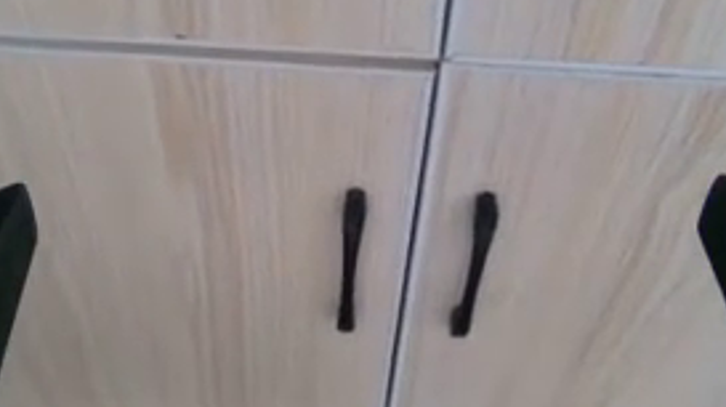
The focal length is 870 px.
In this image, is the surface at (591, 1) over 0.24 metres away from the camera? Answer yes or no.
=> yes
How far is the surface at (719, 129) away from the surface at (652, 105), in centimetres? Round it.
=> ~5 centimetres
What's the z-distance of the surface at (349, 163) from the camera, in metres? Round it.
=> ~0.50 metres
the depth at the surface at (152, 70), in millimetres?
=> ~445 millimetres
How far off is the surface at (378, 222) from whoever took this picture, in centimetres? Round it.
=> ~55 centimetres
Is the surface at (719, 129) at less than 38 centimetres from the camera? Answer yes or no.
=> no
